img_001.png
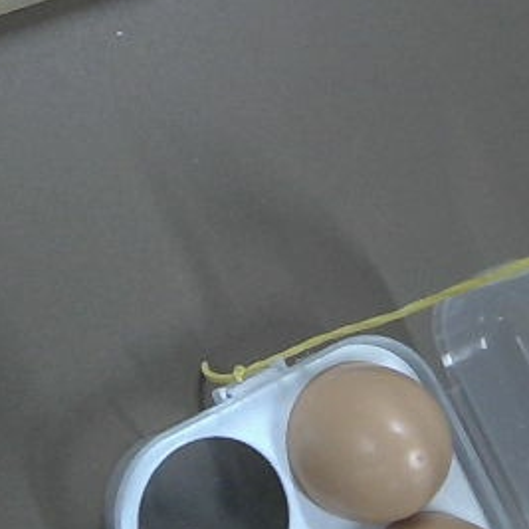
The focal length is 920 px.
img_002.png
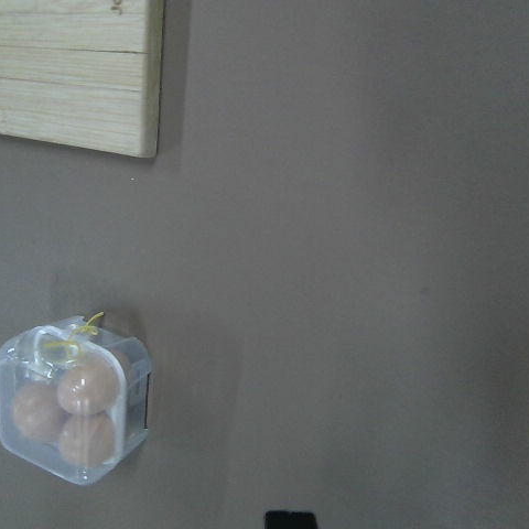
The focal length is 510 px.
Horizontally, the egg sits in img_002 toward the left.
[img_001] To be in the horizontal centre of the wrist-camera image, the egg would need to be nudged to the left.
